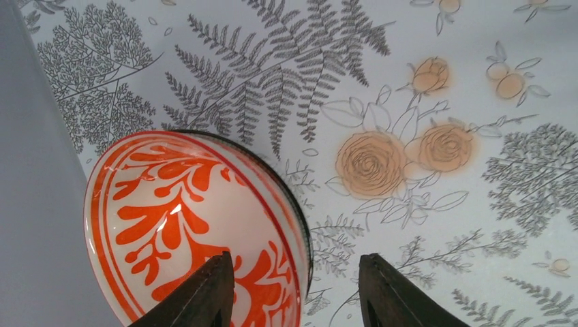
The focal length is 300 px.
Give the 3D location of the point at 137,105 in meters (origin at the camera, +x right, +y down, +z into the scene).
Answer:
(-0.103, -0.038, 0.198)

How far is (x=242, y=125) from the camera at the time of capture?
0.185 meters

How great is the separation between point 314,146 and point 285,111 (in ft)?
0.089

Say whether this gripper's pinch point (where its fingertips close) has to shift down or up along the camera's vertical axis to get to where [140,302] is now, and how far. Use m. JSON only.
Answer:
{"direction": "down", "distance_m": 0.045}

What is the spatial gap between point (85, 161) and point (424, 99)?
235 millimetres

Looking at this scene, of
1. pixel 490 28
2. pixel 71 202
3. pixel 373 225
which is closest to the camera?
pixel 490 28

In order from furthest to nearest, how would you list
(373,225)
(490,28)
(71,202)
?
(71,202) → (373,225) → (490,28)

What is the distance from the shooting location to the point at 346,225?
18.3 cm

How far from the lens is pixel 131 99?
0.649 feet

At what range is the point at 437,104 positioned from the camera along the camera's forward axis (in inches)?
6.22

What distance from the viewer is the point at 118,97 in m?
0.200

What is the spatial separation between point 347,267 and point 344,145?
7.9 centimetres

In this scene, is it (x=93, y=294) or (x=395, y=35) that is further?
(x=93, y=294)

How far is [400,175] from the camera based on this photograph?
0.558ft

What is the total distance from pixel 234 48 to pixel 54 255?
8.77 inches

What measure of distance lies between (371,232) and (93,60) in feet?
0.707

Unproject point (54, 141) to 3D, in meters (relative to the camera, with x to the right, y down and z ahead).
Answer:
(-0.178, -0.016, 0.219)

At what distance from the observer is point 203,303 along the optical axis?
6.6 centimetres

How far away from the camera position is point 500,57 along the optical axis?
0.483 ft

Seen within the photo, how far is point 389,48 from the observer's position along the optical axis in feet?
0.517

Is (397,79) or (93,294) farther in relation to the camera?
(93,294)

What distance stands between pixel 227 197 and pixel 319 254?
69 mm

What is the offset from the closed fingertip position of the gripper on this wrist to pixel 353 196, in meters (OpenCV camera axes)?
(0.036, -0.014, 0.083)

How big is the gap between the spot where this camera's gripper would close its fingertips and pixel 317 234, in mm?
95

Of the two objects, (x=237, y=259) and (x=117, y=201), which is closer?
(x=117, y=201)

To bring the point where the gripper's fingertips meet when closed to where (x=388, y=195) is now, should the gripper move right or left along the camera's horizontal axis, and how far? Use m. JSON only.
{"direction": "right", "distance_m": 0.056}

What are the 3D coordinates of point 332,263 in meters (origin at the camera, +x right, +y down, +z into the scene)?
(0.027, 0.065, 0.190)
